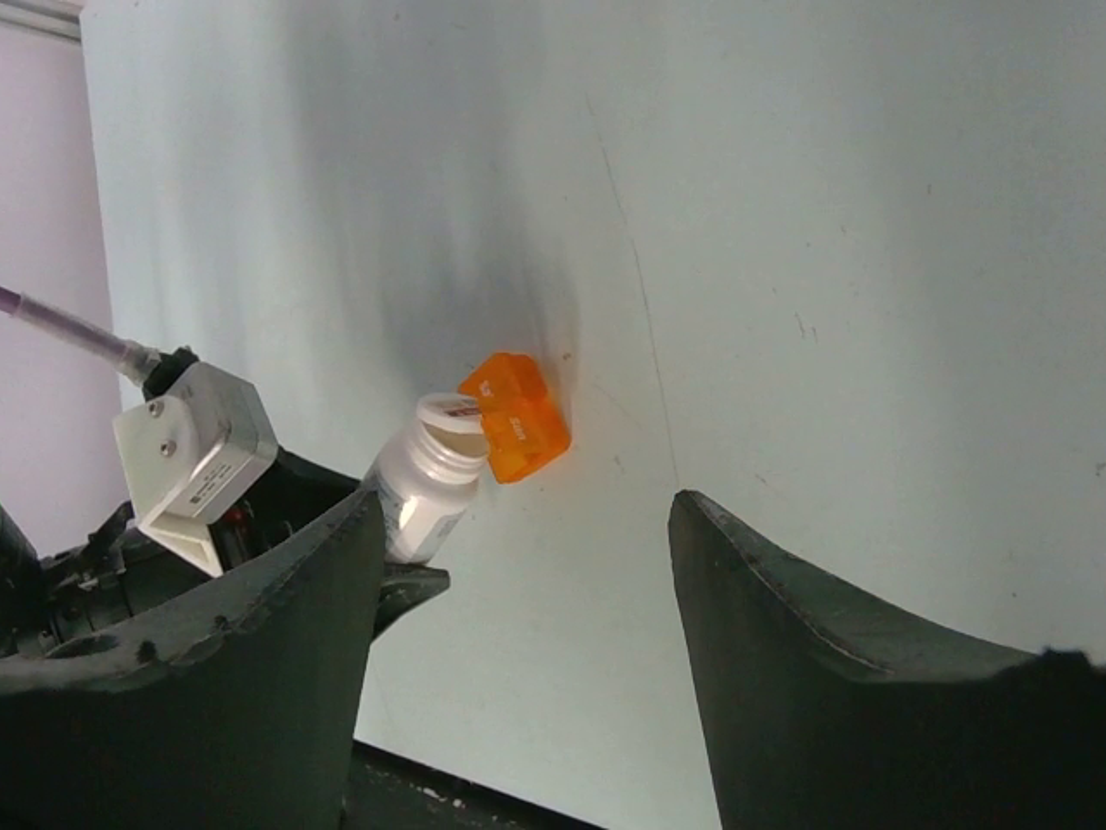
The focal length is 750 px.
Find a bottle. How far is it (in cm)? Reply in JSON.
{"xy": [434, 453], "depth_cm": 32.9}
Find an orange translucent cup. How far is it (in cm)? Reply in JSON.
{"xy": [526, 431], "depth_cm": 35.5}
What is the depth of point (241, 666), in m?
0.074
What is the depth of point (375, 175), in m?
0.459
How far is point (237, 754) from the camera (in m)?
0.074
